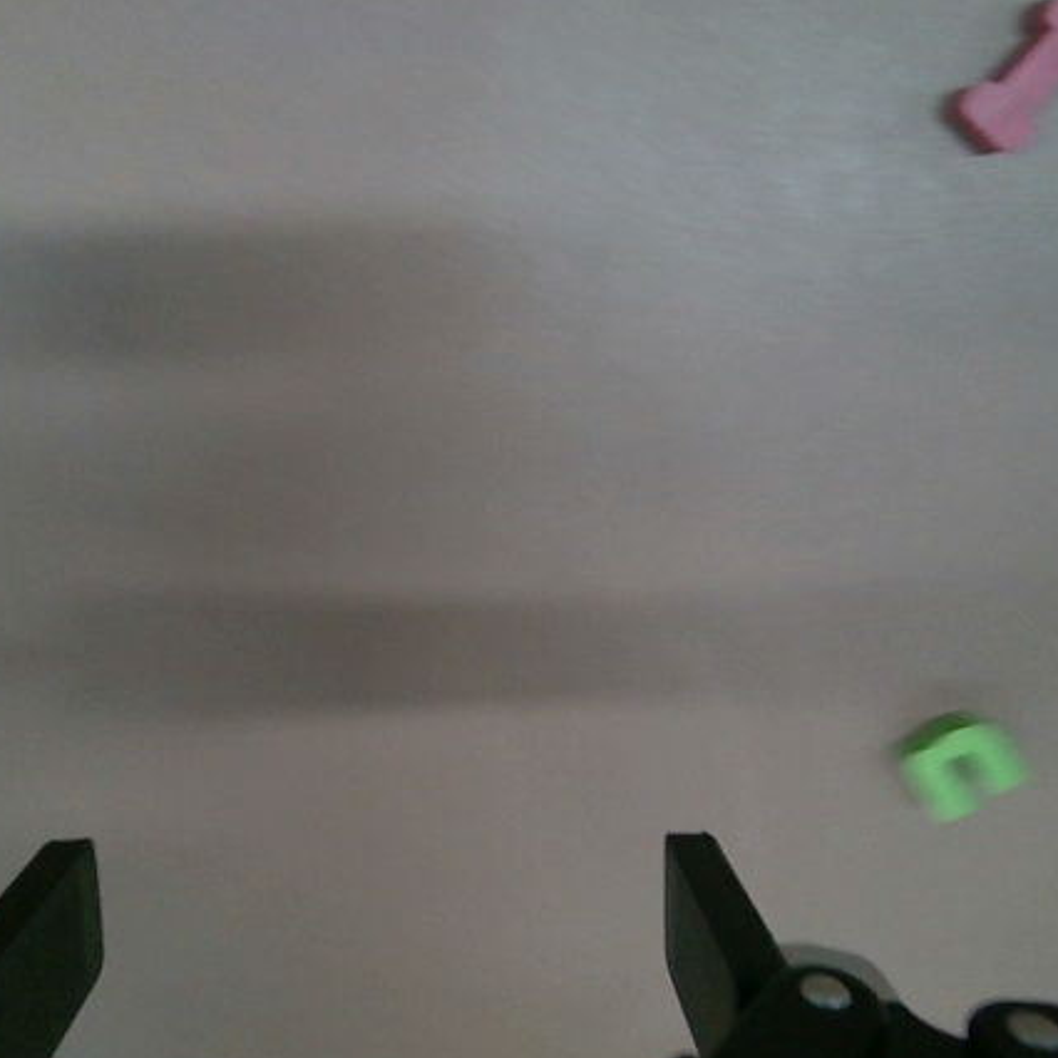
To fit around the green P-shaped letter at 957,753, the fingers should spread 3cm.
The camera sees the green P-shaped letter at 957,753 at a depth of 25cm.
